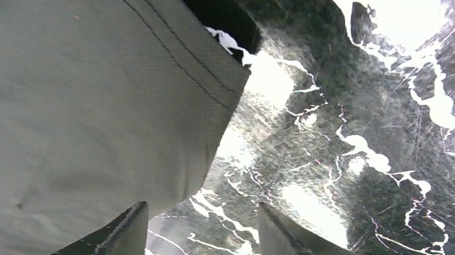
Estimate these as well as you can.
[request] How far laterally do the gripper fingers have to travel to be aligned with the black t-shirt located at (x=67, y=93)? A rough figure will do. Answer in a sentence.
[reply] With respect to the gripper tips, the lateral displacement of the black t-shirt located at (x=67, y=93) is 0.07 metres to the left.
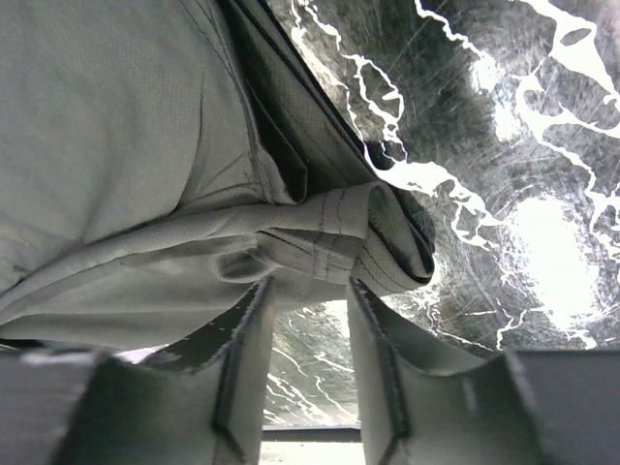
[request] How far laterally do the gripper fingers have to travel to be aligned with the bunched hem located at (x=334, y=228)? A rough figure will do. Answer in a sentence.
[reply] With respect to the gripper tips, the lateral displacement of the bunched hem located at (x=334, y=228) is 0.01 metres to the right.
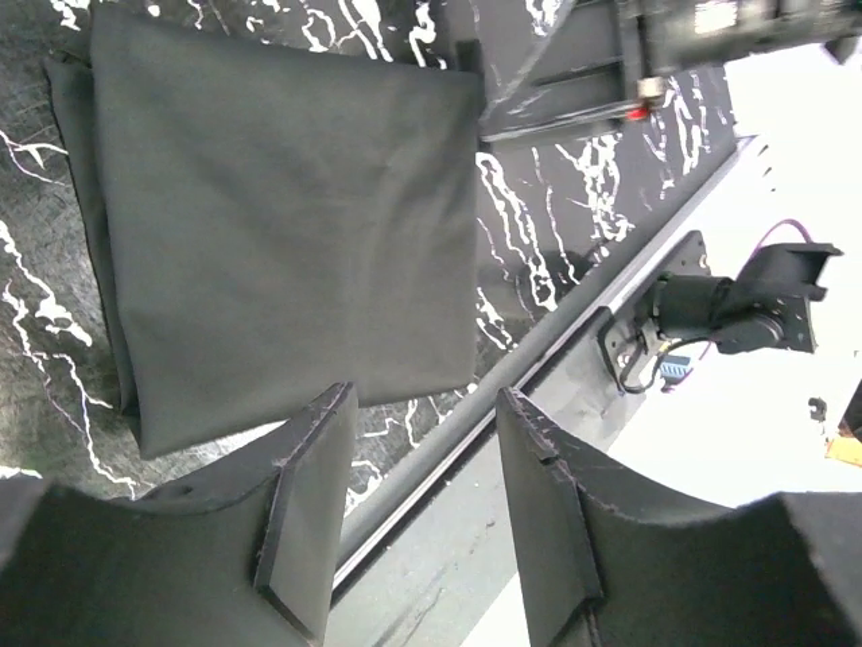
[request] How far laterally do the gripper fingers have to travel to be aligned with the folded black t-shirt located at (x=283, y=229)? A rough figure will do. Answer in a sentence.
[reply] With respect to the gripper tips, the lateral displacement of the folded black t-shirt located at (x=283, y=229) is 0.08 metres to the left.
